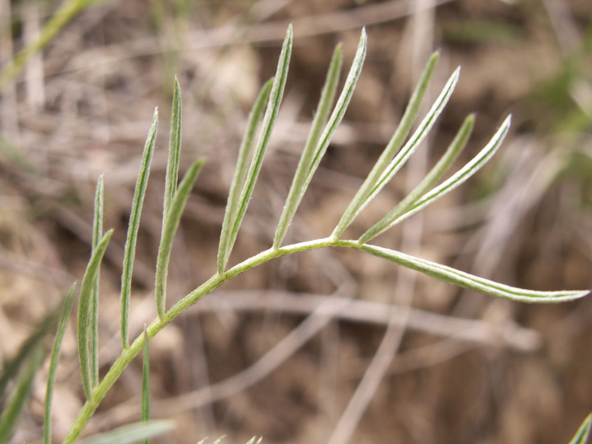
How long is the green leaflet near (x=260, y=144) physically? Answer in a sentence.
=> I'd say 0.022 m.
